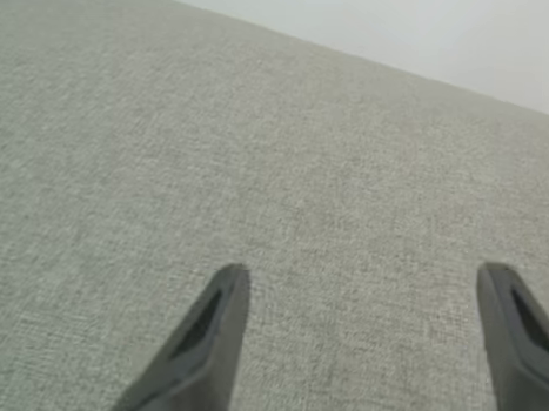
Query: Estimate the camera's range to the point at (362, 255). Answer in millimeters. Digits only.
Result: 219
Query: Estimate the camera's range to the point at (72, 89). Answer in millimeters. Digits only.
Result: 280
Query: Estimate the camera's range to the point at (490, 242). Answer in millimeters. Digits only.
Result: 239
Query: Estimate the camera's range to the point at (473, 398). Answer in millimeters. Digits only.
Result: 174
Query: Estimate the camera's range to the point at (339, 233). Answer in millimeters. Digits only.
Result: 227
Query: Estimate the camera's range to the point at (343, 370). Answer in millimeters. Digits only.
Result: 176
